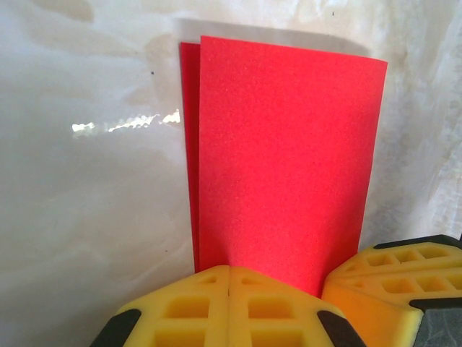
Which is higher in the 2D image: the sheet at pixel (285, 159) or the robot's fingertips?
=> The sheet at pixel (285, 159)
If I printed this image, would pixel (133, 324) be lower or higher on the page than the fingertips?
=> Lower
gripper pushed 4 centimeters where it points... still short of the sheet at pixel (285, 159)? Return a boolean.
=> False
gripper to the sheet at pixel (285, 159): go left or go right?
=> Right
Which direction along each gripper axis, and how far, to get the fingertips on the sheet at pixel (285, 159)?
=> Right 2.0 centimeters, up 3.4 centimeters and forward 2.2 centimeters
